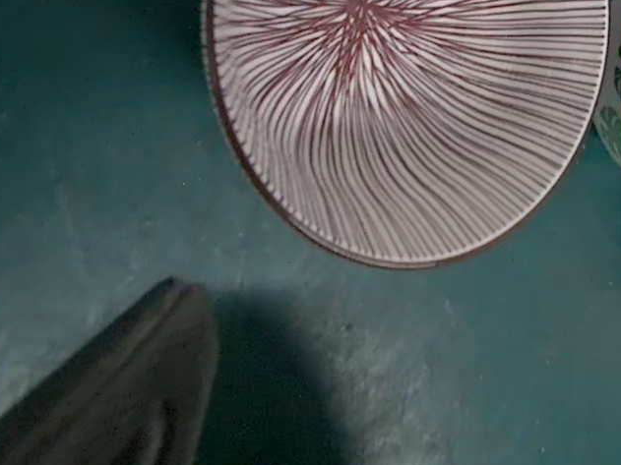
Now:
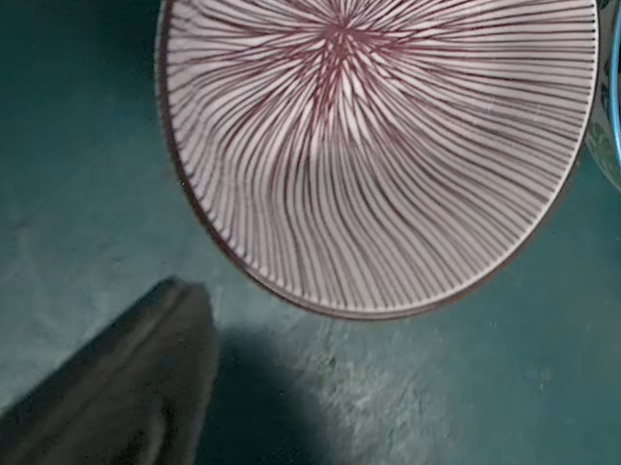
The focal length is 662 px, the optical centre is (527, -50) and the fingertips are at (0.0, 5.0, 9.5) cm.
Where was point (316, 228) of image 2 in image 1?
[340, 186]
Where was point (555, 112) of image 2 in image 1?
[566, 85]
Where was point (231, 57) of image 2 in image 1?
[261, 24]
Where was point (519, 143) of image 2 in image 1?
[530, 114]
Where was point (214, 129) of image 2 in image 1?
[247, 90]
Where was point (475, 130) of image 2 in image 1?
[488, 103]
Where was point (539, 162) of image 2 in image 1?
[551, 132]
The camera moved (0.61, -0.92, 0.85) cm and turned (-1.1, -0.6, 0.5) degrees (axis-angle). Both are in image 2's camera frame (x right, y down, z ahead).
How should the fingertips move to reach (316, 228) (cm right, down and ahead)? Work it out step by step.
In image 1: (340, 186)
Lens distortion: small
Without the rotation = (340, 186) rotated by (1.1, 0.6, -0.5) degrees = (351, 173)
Disparity in y = 173 - 228 = -55 px
Pixels from centre = 173 - (-50) = 223 px
Depth = (focal length × move down - pixels from centre × move ahead) / disparity = (662 × (-0.92) - 223 × 0.85) / (-55) = (-609.04 - 189.55) / (-55) = -798.59 / (-55) = 14.5 cm
Right of the camera ≈ -4.6 cm
Down from the camera ≈ 5.7 cm
From the fingertips = (right, down, depth) - fingertips = (-4.6, 5.7, 14.5) - (0.0, 5.0, 9.5) = (-4.6, 0.7, 5.0) cm
Between the fingers? no
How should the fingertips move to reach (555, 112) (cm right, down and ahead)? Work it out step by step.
In image 1: (566, 85)
Lens distortion: small
Without the rotation = (566, 85) rotated by (1.1, 0.6, -0.5) degrees = (574, 72)
Disparity in y = 72 - 112 = -40 px
Pixels from centre = 72 - (-50) = 122 px
Depth = (focal length × move down - pixels from centre × move ahead) / disparity = (662 × (-0.92) - 122 × 0.85) / (-40) = (-609.04 - 103.7) / (-40) = -712.74 / (-40) = 17.8 cm
Right of the camera ≈ 0.7 cm
Down from the camera ≈ 4.1 cm
From the fingertips = (right, down, depth) - fingertips = (0.7, 4.1, 17.8) - (0.0, 5.0, 9.5) = (0.7, -0.9, 8.3) cm
Between the fingers? no
